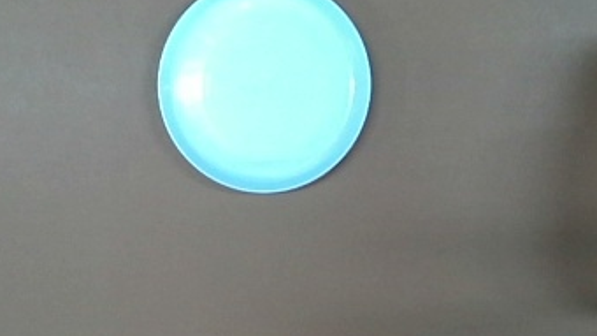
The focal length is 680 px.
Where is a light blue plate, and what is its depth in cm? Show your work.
Pixel: (264, 62)
Edge pixels: (158, 85), (369, 85)
Size in the image = 369 - 158 = 211 px
True size ≈ 18.4 cm
Depth = focal length * true size / size in the image = 680 * 18.4 / 211 = 59.3 cm
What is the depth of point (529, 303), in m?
0.635
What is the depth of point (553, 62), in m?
0.606
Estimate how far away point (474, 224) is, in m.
0.626
